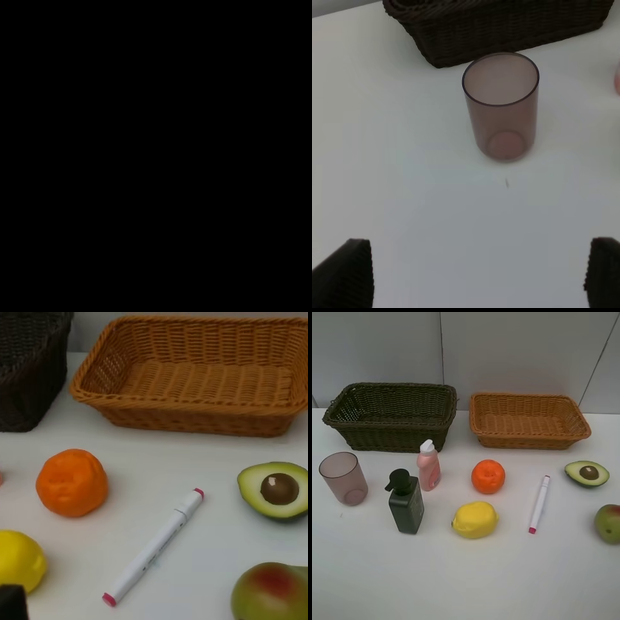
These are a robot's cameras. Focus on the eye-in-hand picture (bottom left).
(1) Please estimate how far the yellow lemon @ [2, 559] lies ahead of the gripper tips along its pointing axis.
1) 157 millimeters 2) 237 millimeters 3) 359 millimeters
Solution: 2) 237 millimeters
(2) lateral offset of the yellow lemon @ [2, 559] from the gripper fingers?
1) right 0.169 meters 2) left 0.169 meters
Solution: 2) left 0.169 meters
